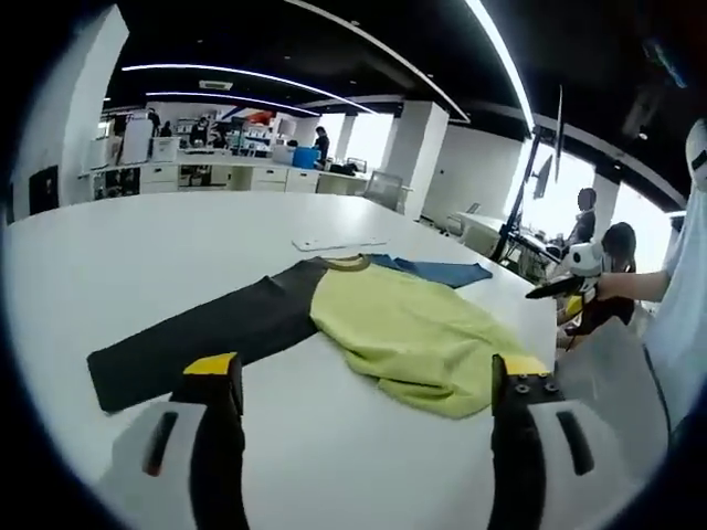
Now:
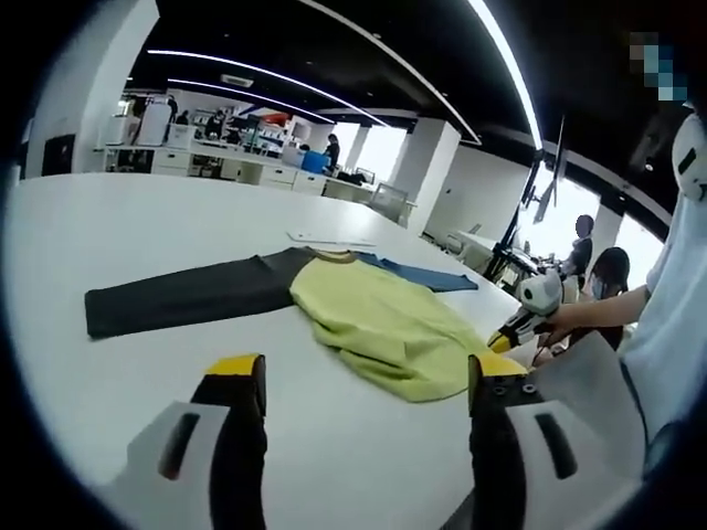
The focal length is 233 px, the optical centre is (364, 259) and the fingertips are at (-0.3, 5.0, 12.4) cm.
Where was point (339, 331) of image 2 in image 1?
[374, 357]
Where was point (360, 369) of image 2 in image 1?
[401, 395]
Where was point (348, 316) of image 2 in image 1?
[378, 336]
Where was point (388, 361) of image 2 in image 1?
[430, 383]
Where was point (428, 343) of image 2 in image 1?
[461, 351]
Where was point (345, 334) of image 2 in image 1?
[381, 359]
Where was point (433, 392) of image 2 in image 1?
[475, 405]
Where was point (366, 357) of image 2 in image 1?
[407, 383]
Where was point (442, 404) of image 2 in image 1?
[482, 415]
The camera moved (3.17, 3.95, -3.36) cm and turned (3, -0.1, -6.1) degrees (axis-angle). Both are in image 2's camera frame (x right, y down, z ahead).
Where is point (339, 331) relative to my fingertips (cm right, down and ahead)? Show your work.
In image 1: (374, 357)
Lens distortion: too large to triangulate
Depth by eye ~ 29.3 cm
Right of the camera ~ -3.3 cm
Down from the camera ~ 9.5 cm
From the fingertips = (right, down, depth) - fingertips = (-3.3, 9.5, 29.3) - (-0.3, 5.0, 12.4) = (-3.0, 4.5, 16.9) cm
Between the fingers? no
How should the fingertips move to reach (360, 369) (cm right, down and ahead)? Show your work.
In image 1: (401, 395)
Lens distortion: too large to triangulate
Depth by eye ~ 25.6 cm
Right of the camera ~ -0.5 cm
Down from the camera ~ 13.2 cm
From the fingertips = (right, down, depth) - fingertips = (-0.5, 13.2, 25.6) - (-0.3, 5.0, 12.4) = (-0.2, 8.2, 13.2) cm
Between the fingers? no
